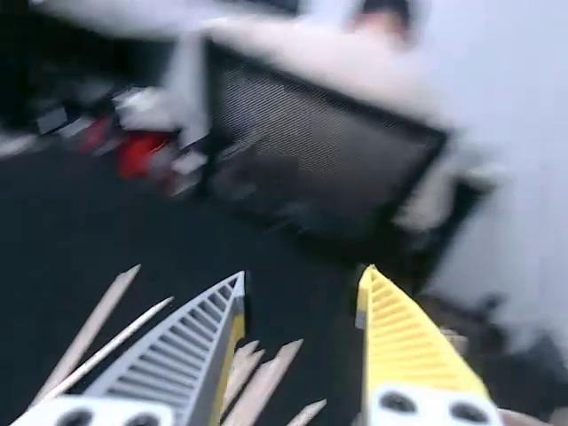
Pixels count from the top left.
In the depth comparison of the point at column 407, row 133 and the point at column 503, row 286, the closer one is the point at column 407, row 133.
Looking at the point at column 88, row 280 and the point at column 283, row 197, the one further back is the point at column 283, row 197.
Between the point at column 382, row 115 and the point at column 71, row 185, the one that lies farther from the camera is the point at column 382, row 115.
From the lens, the point at column 22, row 354 is about 31cm away.
